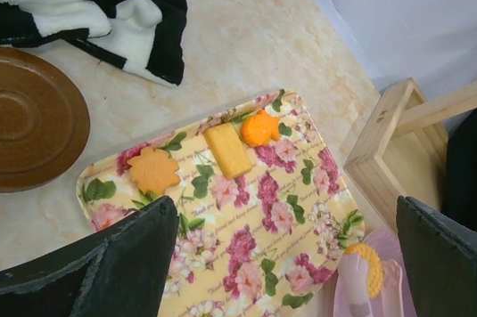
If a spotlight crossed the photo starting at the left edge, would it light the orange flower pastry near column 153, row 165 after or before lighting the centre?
Before.
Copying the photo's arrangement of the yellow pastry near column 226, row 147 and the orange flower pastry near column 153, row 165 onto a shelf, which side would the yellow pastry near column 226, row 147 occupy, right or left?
Right.
